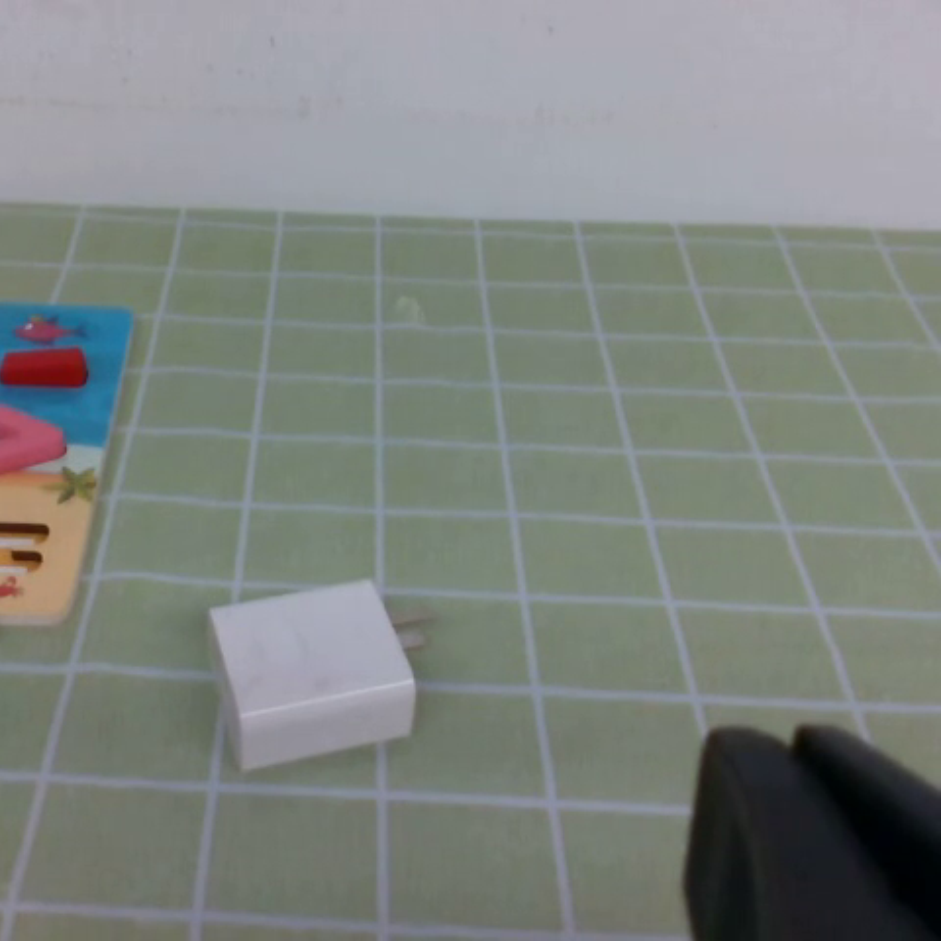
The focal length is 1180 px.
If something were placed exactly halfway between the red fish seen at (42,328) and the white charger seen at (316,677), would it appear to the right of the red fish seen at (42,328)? yes
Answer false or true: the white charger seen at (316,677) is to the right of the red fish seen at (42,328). true
